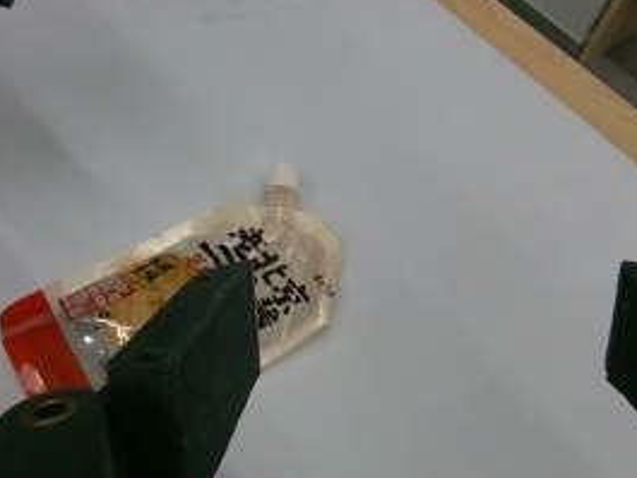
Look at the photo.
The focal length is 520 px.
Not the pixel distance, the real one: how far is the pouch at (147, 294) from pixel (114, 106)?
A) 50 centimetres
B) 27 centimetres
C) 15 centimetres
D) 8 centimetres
C
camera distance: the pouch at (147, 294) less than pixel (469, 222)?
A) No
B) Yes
B
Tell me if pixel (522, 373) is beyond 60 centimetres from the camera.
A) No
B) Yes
A
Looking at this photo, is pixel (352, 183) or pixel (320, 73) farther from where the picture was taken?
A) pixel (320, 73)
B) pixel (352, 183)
A
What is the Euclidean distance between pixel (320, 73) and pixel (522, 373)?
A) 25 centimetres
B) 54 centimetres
A
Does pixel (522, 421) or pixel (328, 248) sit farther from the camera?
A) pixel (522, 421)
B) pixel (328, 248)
B
